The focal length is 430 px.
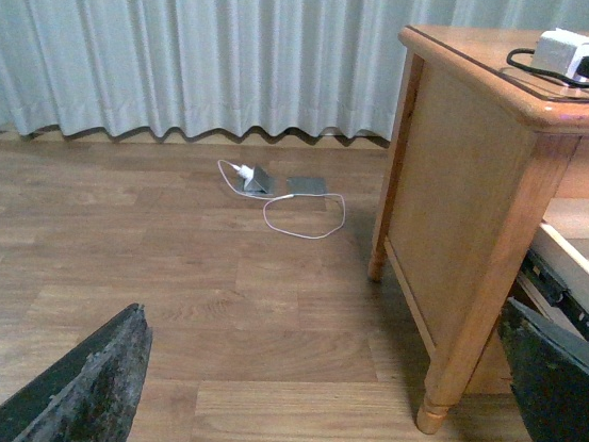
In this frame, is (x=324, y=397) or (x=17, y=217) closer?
(x=324, y=397)

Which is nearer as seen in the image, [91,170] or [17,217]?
[17,217]

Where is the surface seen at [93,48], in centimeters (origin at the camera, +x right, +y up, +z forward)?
(-66.6, 57.0, 138.9)

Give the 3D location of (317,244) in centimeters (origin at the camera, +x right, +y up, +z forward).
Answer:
(5.9, -6.0, 108.4)

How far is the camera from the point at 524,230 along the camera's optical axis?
42.5 cm

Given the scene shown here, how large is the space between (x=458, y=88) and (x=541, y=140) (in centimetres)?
17.6

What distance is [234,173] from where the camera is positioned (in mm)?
1405

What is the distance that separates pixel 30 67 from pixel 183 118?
53.2 centimetres

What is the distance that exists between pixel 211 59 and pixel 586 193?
130.7cm

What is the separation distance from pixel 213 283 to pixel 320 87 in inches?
36.27

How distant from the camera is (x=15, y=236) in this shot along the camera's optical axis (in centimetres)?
102.8

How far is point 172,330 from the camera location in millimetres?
805

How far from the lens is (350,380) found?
2.393 ft

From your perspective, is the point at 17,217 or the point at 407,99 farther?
the point at 17,217

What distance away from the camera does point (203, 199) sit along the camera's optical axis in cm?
124.1

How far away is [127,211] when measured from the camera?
1.161 m

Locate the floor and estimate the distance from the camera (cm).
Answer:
(203,294), 89.9 cm

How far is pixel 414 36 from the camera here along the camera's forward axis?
64.1cm
